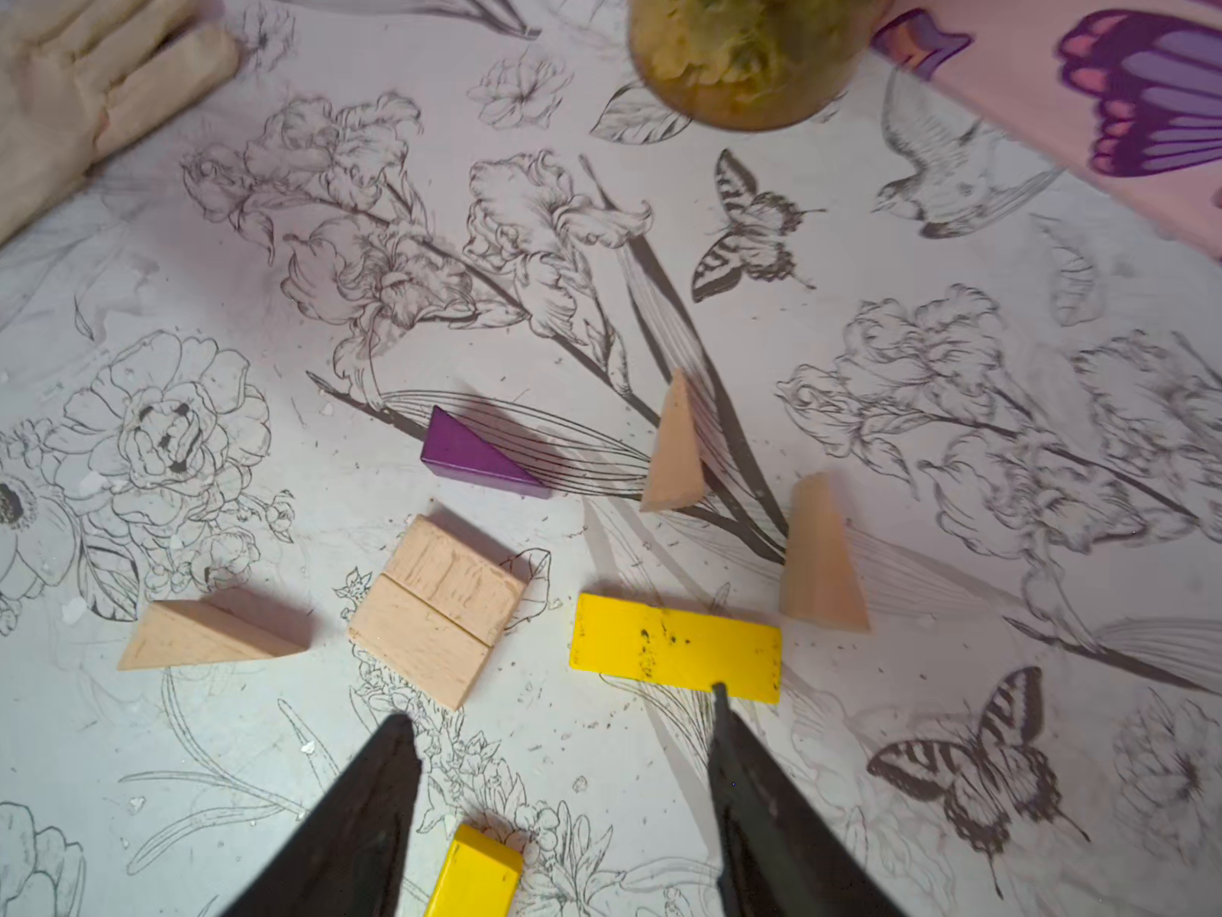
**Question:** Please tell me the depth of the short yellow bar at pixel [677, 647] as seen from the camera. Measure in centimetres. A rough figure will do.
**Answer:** It's roughly 23 cm from the lens.

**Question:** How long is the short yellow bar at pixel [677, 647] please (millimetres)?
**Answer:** Looks like 91 mm.

